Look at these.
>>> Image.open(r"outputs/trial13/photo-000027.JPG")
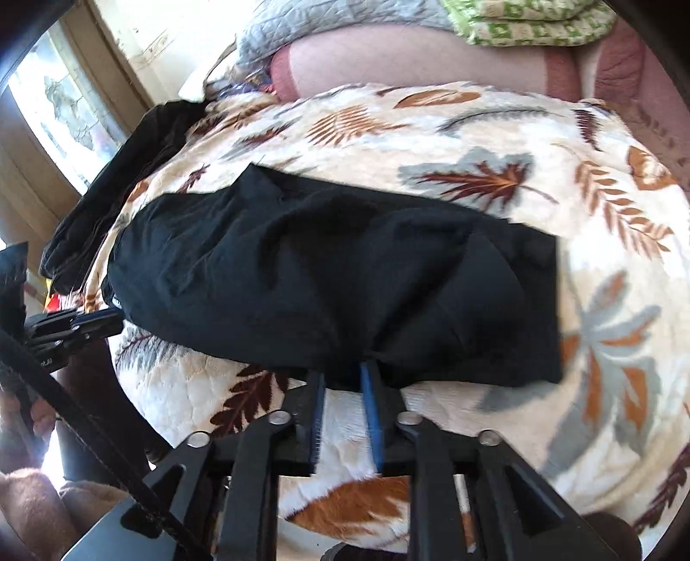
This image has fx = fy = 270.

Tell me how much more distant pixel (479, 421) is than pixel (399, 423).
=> Pixel (479, 421) sits deeper in the scene than pixel (399, 423), by 4 cm.
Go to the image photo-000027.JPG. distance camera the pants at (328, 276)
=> The distance between the camera and the pants at (328, 276) comes out to 16 cm.
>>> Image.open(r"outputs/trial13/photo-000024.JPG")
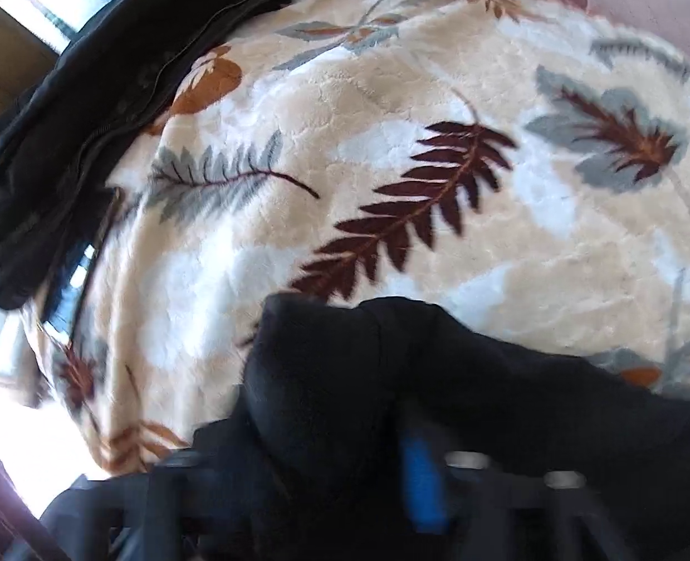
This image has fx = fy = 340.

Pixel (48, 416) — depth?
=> The picture puts pixel (48, 416) at a depth of 75 cm.
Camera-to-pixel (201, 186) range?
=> Pixel (201, 186) sits 24 cm from the camera.
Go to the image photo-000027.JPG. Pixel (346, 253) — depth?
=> From where the picture was taken, pixel (346, 253) is about 16 cm away.
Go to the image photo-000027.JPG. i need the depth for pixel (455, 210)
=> From where the picture was taken, pixel (455, 210) is about 16 cm away.
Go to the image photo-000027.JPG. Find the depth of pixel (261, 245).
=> The camera sees pixel (261, 245) at a depth of 18 cm.
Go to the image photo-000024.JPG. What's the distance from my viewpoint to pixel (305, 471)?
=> Pixel (305, 471) sits 9 cm from the camera.
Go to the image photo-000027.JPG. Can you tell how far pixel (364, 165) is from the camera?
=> Pixel (364, 165) sits 26 cm from the camera.
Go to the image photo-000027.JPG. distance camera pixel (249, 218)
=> Pixel (249, 218) has a depth from the camera of 22 cm.
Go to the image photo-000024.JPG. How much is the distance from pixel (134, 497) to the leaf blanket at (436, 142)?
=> Pixel (134, 497) and the leaf blanket at (436, 142) are 23 cm apart.
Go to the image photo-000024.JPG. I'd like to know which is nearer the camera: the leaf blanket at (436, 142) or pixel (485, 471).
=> Of the leaf blanket at (436, 142) and pixel (485, 471), the lower depth value goes to pixel (485, 471).
